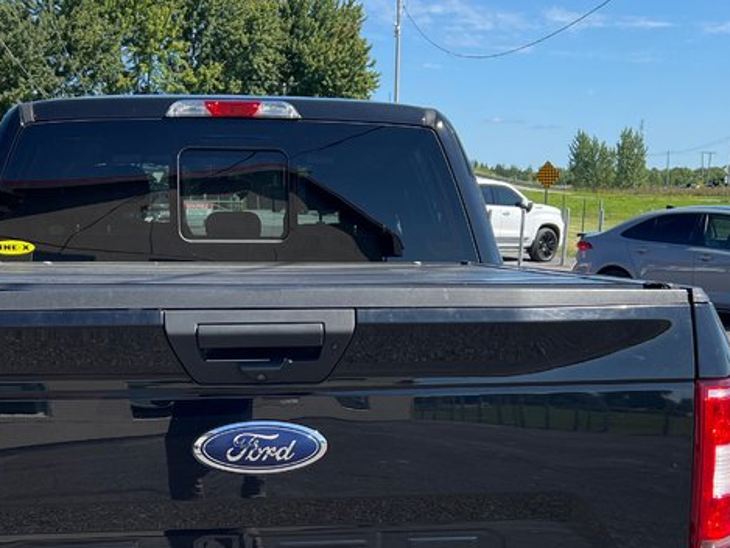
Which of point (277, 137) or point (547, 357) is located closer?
point (547, 357)

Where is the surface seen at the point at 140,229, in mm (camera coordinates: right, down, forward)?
(-826, -160, 3965)

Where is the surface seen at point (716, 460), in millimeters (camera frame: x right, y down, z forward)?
(776, 411, 2366)

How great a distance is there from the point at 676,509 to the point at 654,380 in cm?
30

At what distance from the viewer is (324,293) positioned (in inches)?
88.7

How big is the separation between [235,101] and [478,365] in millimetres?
2031

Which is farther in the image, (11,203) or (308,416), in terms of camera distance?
(11,203)

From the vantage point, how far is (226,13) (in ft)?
198

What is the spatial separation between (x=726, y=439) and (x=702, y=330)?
0.25 m

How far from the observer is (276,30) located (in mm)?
62934

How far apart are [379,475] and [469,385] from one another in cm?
27

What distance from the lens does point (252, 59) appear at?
61051 millimetres

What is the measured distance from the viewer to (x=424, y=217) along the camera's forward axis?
4.02 meters

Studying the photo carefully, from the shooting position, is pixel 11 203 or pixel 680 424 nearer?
pixel 680 424

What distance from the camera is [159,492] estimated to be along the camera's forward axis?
2173 millimetres

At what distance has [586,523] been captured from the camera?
7.65 ft

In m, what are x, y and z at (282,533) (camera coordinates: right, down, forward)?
(-0.17, 0.55, 2.23)

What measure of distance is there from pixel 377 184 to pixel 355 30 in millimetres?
64682

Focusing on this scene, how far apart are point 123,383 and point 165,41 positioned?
58.4 m

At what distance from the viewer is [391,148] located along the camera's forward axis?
4.03 m

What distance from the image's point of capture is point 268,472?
86.4 inches
